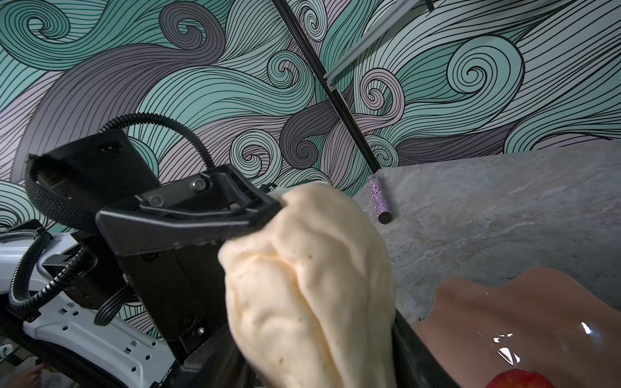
**Range to the spot at [320, 217]? Round it.**
7 centimetres from the camera.

**Which lies at the greater depth: the spot at [79, 179] or the spot at [142, 54]?**
The spot at [142, 54] is further.

**Can you tell how far the spot at [492, 196] is from the camera? Round it.**
About 43 centimetres.

